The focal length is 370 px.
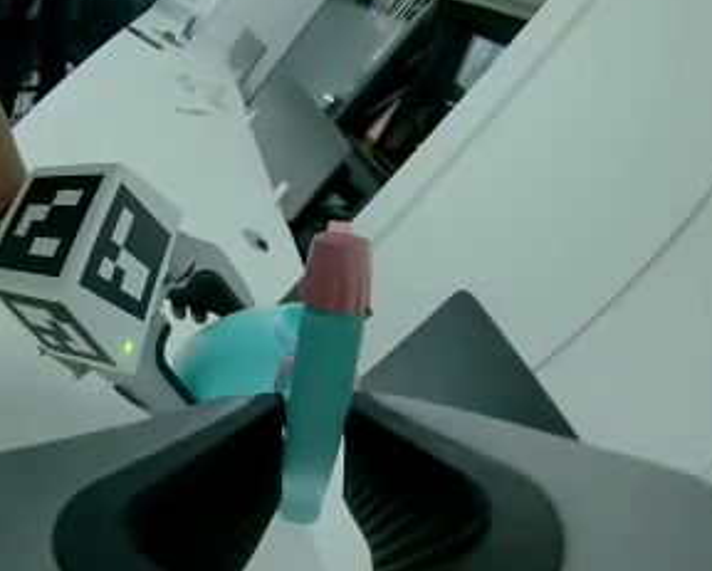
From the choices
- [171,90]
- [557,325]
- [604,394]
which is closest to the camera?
[604,394]

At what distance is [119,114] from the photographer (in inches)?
25.24

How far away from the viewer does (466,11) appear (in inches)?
46.55

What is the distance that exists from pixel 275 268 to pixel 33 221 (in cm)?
54.8

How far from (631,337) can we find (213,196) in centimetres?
78.5

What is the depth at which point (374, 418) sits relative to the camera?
0.099 m

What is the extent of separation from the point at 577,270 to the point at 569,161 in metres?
0.206

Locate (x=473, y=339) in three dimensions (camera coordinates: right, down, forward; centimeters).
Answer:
(14.2, 6.8, 45.8)

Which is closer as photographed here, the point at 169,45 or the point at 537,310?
the point at 537,310

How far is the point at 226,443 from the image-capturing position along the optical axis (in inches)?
3.28

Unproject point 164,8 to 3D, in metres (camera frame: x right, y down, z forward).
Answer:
(-1.175, -1.665, 1.695)

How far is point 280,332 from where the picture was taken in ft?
0.763

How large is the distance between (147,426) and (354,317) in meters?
0.057

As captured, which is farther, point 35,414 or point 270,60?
point 270,60

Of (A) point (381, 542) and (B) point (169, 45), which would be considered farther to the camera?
(B) point (169, 45)

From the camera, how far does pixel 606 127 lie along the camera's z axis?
59.3cm

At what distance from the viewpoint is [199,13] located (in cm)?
179.2

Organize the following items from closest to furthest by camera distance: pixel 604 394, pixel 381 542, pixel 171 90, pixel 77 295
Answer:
pixel 381 542, pixel 77 295, pixel 604 394, pixel 171 90

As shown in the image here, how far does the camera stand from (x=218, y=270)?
0.883 feet

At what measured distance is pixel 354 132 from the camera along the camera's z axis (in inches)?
61.37

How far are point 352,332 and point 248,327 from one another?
0.526ft

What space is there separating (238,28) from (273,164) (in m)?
1.674

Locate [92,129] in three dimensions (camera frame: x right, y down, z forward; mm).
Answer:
(-483, -267, 542)
